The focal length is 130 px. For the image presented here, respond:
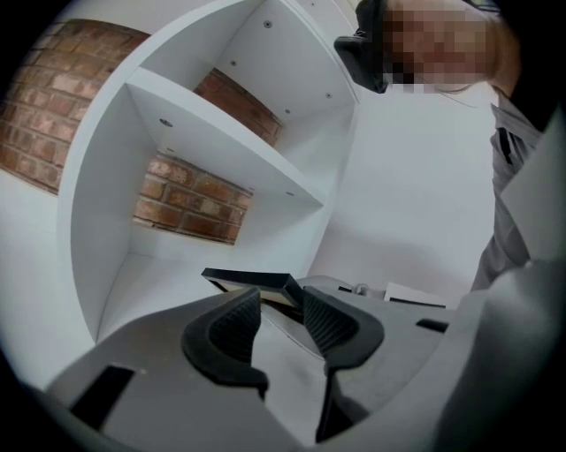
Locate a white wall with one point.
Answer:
(416, 193)

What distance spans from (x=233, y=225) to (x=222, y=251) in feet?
0.406

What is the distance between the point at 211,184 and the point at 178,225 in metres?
0.153

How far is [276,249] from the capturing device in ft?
0.857

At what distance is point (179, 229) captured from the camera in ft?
1.068

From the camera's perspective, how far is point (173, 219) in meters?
0.311

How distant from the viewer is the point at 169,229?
1.005 feet

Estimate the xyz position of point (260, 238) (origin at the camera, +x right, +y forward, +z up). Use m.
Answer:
(-0.051, 0.297, -0.030)

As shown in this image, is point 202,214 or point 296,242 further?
point 202,214

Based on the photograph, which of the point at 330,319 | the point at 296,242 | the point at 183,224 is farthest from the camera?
the point at 183,224

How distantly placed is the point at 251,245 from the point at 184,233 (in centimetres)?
21.6

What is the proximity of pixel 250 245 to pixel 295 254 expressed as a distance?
0.418ft

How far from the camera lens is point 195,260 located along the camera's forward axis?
29.4cm

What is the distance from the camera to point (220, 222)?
1.326 feet

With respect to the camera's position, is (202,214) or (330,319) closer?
(330,319)

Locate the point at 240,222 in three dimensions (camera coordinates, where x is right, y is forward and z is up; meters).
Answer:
(-0.150, 0.452, 0.012)

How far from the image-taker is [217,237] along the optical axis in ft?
1.337

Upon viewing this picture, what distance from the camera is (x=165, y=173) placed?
0.881ft
